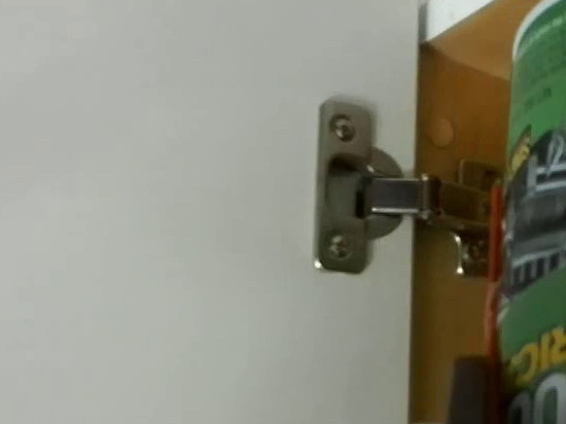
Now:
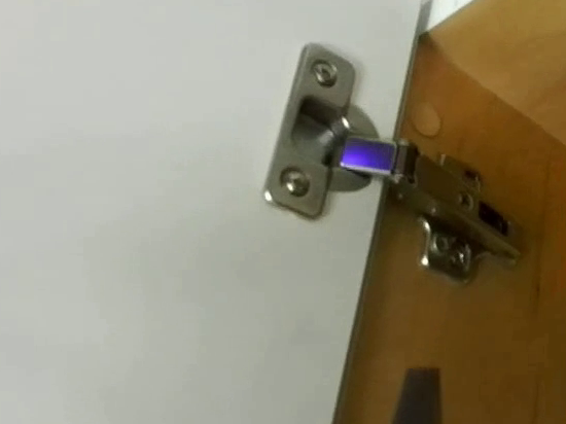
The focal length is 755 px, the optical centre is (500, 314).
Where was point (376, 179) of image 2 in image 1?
[406, 216]
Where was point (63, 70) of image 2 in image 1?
[128, 209]
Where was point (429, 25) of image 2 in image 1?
[429, 34]
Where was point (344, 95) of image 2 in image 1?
[365, 143]
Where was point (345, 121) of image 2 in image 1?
[370, 168]
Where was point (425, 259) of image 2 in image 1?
[460, 268]
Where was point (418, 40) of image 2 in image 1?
[420, 52]
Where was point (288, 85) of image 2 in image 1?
[314, 151]
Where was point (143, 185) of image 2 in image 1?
[217, 289]
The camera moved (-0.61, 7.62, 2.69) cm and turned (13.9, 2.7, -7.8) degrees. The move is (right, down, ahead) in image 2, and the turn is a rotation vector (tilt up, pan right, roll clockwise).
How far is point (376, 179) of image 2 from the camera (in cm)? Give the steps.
Match in image 1: (406, 216)
Lens distortion: small
With the camera's turn undone = (406, 216) rotated by (-13.9, -2.7, 7.8) degrees = (372, 385)
Parallax in y = 385 - 179 = 206 px
Pixels from centre = 385 - 314 = 71 px
Depth = (focal length * move down - pixels from centre * move ahead) / parallax = (755 * 7.62 - 71 * 2.69) / 206 = (5753.1 - 190.99) / 206 = 5562.11 / 206 = 27.0 cm
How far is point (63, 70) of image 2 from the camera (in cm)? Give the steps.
Match in image 1: (128, 209)
Lens distortion: small
With the camera's turn undone = (128, 209) rotated by (-13.9, -2.7, 7.8) degrees = (93, 340)
Parallax in y = 340 - 70 = 270 px
Pixels from centre = 340 - 314 = 26 px
Depth = (focal length * move down - pixels from centre * move ahead) / parallax = (755 * 7.62 - 26 * 2.69) / 270 = (5753.1 - 69.94) / 270 = 5683.16 / 270 = 21.0 cm
